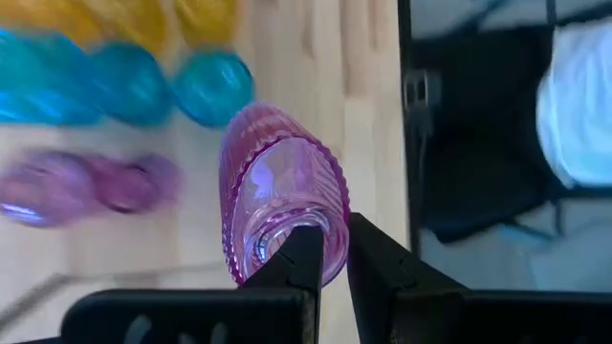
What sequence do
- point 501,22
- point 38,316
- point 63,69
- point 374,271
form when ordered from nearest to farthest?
point 374,271 → point 63,69 → point 38,316 → point 501,22

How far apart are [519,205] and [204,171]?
0.613 metres

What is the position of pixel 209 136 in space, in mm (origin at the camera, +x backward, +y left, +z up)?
(-348, 111, 43)

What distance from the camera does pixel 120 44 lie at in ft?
0.847

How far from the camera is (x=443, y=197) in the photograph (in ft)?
1.772

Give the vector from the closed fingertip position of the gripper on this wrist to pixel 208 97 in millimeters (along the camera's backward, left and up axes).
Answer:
(-160, 96, 86)

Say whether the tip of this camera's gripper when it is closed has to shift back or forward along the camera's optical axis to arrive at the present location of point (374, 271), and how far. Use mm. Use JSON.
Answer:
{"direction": "back", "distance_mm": 35}

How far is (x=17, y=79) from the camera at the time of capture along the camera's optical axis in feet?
0.661

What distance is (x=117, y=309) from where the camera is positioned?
0.113 ft

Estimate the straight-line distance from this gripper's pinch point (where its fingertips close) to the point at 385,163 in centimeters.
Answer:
37.0

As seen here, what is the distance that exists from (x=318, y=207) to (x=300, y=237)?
0.018 meters

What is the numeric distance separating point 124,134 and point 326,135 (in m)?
0.246

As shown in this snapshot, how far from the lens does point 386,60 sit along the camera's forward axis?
0.463 m

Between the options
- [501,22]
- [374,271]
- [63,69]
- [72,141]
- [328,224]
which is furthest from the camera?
[501,22]

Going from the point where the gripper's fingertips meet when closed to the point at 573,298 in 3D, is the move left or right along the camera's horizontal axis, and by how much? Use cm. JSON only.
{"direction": "right", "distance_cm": 2.1}

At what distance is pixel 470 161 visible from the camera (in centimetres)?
57.8

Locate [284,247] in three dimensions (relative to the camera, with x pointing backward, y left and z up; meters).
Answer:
(-0.076, 0.006, -0.018)

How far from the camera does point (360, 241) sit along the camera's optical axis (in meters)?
0.085

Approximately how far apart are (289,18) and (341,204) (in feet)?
1.279

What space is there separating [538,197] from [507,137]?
14.9cm

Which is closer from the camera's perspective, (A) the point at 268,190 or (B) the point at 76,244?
(A) the point at 268,190

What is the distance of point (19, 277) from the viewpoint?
33.4 cm

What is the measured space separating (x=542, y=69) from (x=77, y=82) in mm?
766

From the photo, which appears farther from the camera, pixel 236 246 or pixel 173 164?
pixel 173 164

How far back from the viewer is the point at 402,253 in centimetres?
7.4

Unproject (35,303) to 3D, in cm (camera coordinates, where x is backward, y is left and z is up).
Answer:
(-33.9, 30.1, -14.2)

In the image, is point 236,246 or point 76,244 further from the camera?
point 76,244
